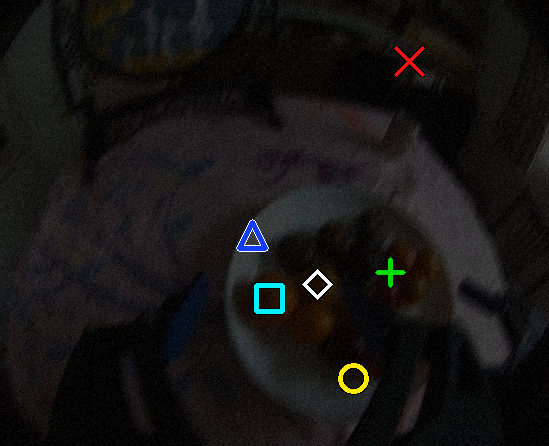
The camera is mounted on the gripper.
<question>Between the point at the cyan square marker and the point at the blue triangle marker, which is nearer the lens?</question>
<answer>the point at the cyan square marker</answer>
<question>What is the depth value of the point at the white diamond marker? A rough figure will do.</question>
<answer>roughly 7 inches</answer>
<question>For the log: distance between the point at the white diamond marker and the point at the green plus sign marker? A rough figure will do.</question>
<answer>roughly 4 inches</answer>
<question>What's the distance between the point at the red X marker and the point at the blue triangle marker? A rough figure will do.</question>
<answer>roughly 55 inches</answer>
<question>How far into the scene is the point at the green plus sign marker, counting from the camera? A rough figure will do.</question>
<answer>roughly 8 inches</answer>
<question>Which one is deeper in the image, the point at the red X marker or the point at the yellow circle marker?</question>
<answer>the point at the red X marker</answer>
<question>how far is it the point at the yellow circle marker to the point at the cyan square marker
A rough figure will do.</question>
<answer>roughly 5 inches</answer>
